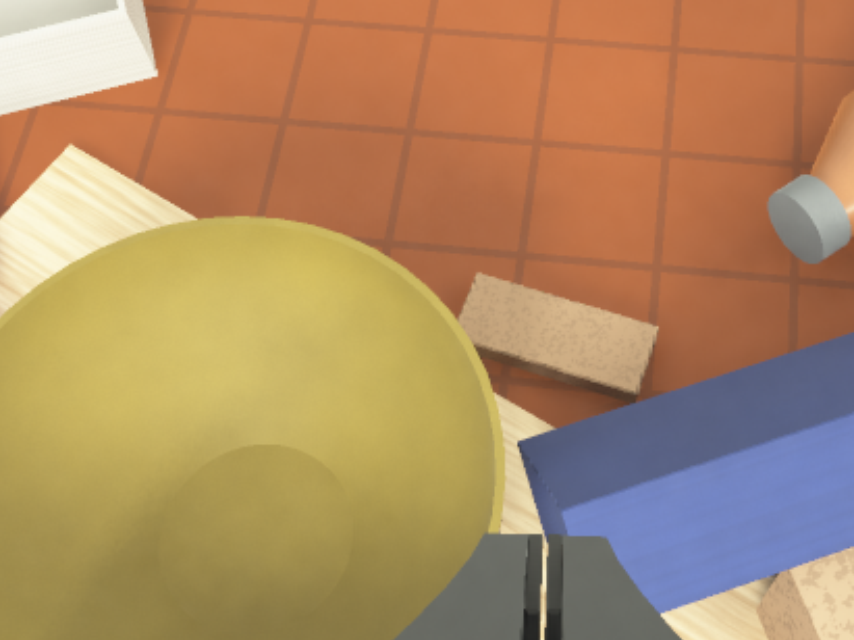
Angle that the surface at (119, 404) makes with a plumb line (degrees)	47
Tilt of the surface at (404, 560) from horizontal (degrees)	37
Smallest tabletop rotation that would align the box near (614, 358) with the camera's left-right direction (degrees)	21
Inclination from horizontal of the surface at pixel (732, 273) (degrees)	0
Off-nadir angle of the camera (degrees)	26
